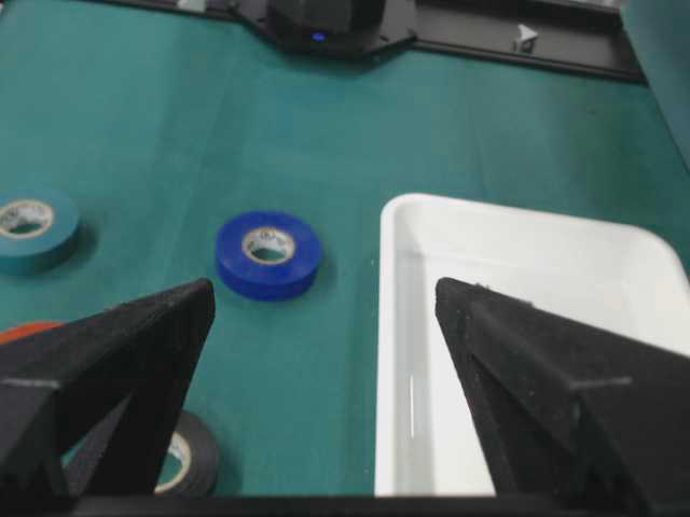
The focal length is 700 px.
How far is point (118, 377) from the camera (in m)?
0.105
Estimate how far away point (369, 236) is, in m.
0.529
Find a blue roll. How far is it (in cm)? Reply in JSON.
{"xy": [266, 250], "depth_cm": 49.9}
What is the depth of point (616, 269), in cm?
53.4
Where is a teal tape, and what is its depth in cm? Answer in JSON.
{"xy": [39, 220], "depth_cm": 47.6}
